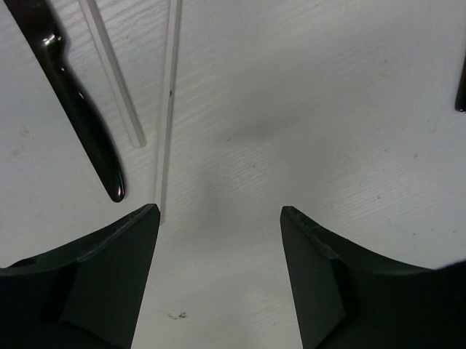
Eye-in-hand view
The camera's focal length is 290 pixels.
The white chopstick located at <100, 46> would fall on which page of a book spread, left or right, if the image is printed mirrored? Answer in JSON.
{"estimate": "right"}
To grab the white chopstick located at <100, 46>, should the operator jog the gripper to the right or left, as seen in the camera image? Answer in JSON.
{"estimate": "left"}
